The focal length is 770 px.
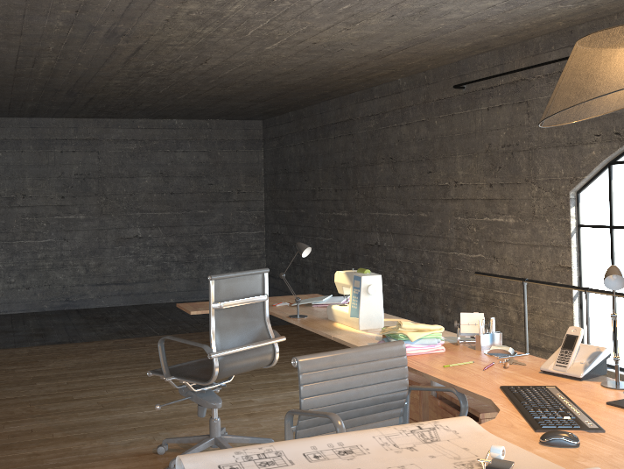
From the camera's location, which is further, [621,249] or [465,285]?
[621,249]

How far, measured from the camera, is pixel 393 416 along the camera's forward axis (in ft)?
9.59

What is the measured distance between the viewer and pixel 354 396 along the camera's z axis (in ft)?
9.09

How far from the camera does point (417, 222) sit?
739cm

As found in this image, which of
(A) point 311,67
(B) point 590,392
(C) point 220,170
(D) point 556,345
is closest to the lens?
(B) point 590,392

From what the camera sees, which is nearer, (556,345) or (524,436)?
(524,436)

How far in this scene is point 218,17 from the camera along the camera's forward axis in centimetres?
468

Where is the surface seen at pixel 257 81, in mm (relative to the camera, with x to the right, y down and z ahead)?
(-531, -1490, 7463)

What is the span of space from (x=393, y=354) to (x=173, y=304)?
818 centimetres

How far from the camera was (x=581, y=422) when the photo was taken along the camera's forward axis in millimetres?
2280

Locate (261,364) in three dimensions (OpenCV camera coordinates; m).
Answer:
(-0.27, 0.68, 4.15)

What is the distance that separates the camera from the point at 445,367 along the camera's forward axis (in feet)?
9.89

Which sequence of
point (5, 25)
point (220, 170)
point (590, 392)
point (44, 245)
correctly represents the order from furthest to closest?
1. point (220, 170)
2. point (44, 245)
3. point (5, 25)
4. point (590, 392)

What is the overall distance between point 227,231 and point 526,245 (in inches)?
237

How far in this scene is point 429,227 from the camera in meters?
7.19

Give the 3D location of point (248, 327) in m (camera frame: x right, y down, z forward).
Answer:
(-0.33, 0.49, 4.10)

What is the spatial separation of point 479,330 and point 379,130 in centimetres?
490

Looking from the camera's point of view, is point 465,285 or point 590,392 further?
point 465,285

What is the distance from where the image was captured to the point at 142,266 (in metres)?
10.8

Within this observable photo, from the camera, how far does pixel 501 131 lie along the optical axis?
20.1 ft

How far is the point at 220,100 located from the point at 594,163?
4.77 meters

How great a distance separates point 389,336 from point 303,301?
59.3 inches

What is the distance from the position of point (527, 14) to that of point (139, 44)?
267 cm
